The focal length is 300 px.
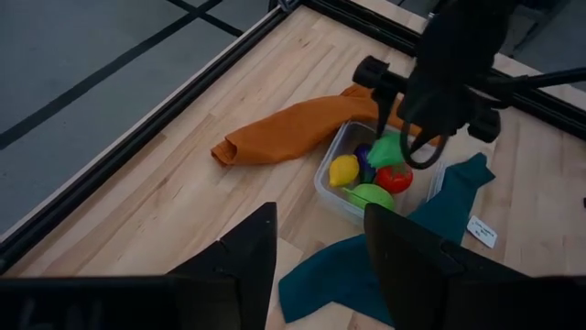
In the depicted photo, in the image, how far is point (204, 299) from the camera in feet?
0.139

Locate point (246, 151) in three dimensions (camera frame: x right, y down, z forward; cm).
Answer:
(-7.1, -2.4, 44.0)

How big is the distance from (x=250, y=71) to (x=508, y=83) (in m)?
0.559

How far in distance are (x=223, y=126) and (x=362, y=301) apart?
345mm

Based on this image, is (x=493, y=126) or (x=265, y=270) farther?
(x=493, y=126)

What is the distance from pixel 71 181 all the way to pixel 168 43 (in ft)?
5.818

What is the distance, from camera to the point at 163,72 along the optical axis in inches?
68.81

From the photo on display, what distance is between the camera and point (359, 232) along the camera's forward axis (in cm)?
44.8

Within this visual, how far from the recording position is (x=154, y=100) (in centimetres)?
162.7

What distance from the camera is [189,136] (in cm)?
48.7

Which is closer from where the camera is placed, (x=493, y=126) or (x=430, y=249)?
(x=430, y=249)

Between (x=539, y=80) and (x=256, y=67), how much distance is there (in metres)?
0.584

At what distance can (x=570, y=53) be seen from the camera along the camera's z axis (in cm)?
232.2

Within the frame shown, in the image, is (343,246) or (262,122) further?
(262,122)

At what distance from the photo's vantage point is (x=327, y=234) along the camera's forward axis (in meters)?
0.438

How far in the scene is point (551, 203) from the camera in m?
0.543

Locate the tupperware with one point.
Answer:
[325, 179]

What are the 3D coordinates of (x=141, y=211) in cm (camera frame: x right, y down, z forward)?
(-21.4, 6.0, 41.1)
